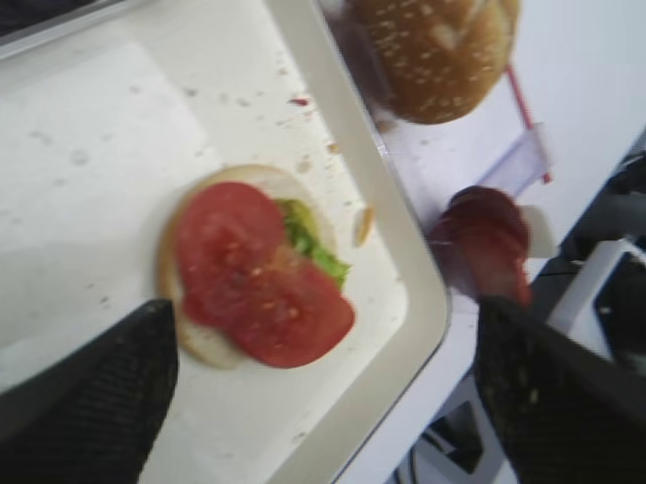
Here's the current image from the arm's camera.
Prompt: Depth estimate for the point at (20, 93), please. Answer in mm. Leave out the unit.
Response: 177

Prompt: Depth estimate for the point at (452, 132), please. Answer in mm. Leave out the unit.
Response: 335

Prompt: What's the camera's distance to the point at (152, 391)? Answer in mm. Leave out the unit.
Response: 106

Prompt: I want to know how far the point at (163, 128) is from the camera. Answer in mm. Leave out the unit.
Response: 208

Prompt: What's the distance to the point at (307, 266) from the camera position? Answer in mm. Leave out the unit.
Response: 215

Prompt: Quick one: the point at (204, 173) or the point at (73, 406), which is farther out from the camera?
Response: point at (204, 173)

Prompt: Based on this photo, what's the distance between the point at (307, 266) and the point at (73, 406)? Answer in mm. Leave out the unit.
Response: 144

